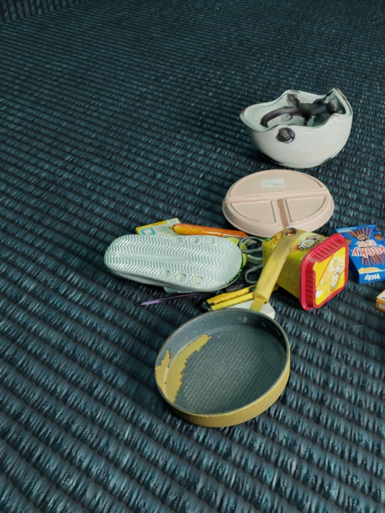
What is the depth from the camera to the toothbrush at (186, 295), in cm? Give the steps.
Edges: (137, 303), (247, 284)
Real span parallel to the image plane ≈ 19.4 cm
Span in pixels = sqrt((247 - 137)^2 + (303 - 284)^2) = 112 px
Focal length ≈ 650 px
Depth = focal length * real span / span in pixels = 650 * 19.4 / 112 = 112.6 cm
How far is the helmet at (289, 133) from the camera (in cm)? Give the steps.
Edges: (239, 117), (352, 117)
Real span parallel to the image plane ≈ 26.7 cm
Span in pixels = 352 - 239 = 113 px
Depth = focal length * real span / span in pixels = 650 * 26.7 / 113 = 153.6 cm
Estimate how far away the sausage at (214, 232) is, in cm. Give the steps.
Edges: (172, 228), (247, 234)
Real span parallel to the image plane ≈ 14.4 cm
Span in pixels = sqrt((247 - 172)^2 + (234 - 228)^2) = 75 px
Depth = focal length * real span / span in pixels = 650 * 14.4 / 75 = 124.8 cm
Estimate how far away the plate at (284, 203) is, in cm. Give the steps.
Edges: (222, 211), (332, 196)
Real span parallel to the image plane ≈ 22.6 cm
Span in pixels = sqrt((332 - 222)^2 + (211 - 196)^2) = 111 px
Depth = focal length * real span / span in pixels = 650 * 22.6 / 111 = 132.3 cm
